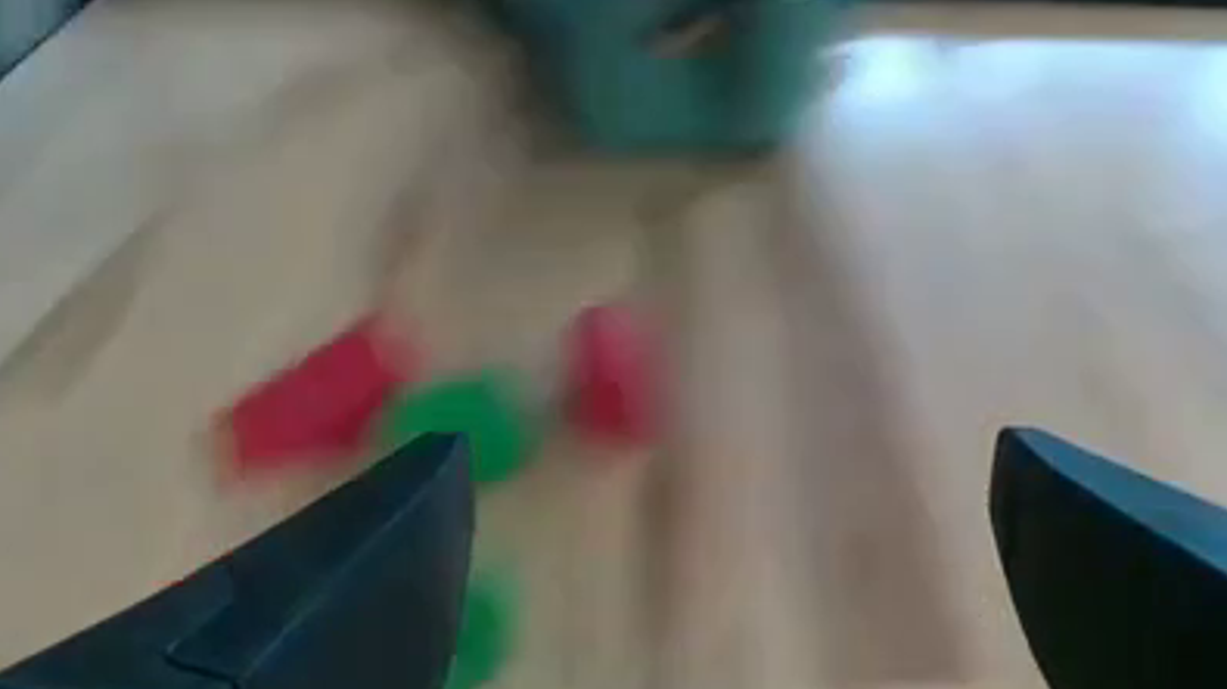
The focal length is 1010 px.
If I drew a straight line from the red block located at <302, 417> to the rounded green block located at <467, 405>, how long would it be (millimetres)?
about 51 mm
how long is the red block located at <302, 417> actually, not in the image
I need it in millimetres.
about 60 mm
